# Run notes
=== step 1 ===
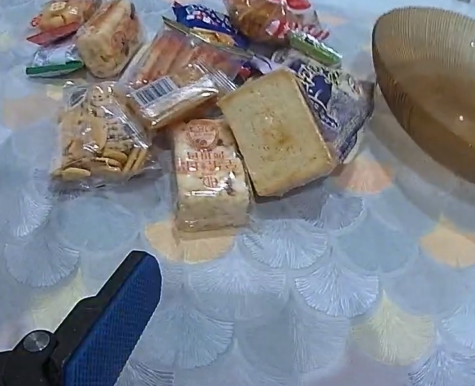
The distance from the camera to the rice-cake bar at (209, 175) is 0.249 m.
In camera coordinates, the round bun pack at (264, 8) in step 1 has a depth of 0.362 m.
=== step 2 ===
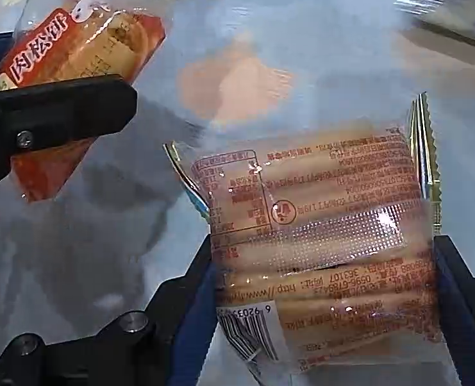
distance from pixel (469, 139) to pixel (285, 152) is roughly 0.081 m
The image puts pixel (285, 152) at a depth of 0.109 m.
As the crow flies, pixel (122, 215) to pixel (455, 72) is 0.164 m.
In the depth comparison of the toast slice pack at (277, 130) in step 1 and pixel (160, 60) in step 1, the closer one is the toast slice pack at (277, 130) in step 1.
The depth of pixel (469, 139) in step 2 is 0.135 m.
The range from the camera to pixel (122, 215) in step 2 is 0.184 m.
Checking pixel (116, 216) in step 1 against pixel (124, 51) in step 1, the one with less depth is pixel (116, 216) in step 1.
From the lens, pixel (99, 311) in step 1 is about 0.087 m away.
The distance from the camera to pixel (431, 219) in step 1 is 0.280 m.
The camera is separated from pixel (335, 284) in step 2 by 0.096 m.
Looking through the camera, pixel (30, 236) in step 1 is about 0.243 m away.
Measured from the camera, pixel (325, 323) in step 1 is 0.226 m away.
